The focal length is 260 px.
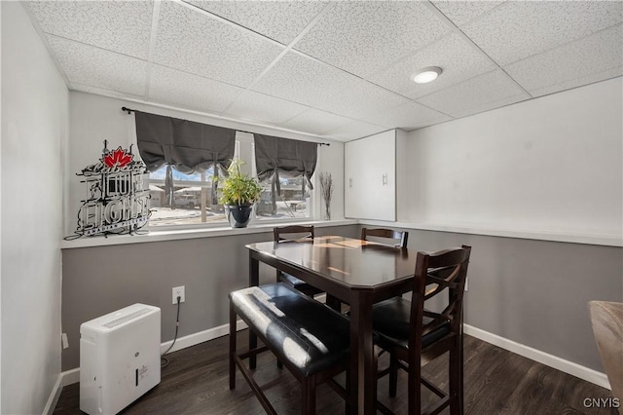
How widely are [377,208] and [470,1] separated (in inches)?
90.5

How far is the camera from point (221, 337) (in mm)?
2398

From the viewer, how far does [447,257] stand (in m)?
1.17

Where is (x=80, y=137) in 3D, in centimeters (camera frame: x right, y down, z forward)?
(-177, -53, 199)

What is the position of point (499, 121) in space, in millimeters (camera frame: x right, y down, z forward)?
(1744, -798, 2404)

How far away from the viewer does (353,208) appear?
11.8ft

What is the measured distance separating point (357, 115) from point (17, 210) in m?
2.46

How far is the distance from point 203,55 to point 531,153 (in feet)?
8.69

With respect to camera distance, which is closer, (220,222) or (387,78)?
(387,78)

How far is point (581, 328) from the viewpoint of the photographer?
1.85m

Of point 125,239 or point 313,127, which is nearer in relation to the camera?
point 125,239

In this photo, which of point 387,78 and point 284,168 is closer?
point 387,78

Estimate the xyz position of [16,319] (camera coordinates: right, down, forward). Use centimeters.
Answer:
(-124, 47, 109)

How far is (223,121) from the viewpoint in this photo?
8.81ft

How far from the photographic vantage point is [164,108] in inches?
92.6

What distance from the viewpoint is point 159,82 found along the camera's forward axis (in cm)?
187

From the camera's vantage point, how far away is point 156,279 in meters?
2.11

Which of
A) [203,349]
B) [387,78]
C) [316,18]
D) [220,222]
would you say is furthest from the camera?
[220,222]

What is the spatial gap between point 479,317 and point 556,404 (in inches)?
31.6

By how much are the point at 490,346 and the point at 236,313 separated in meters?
2.16

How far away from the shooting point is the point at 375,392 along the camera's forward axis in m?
1.30

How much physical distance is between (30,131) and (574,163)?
136 inches

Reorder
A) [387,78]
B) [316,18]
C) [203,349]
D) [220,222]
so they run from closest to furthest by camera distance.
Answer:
[316,18] < [387,78] < [203,349] < [220,222]
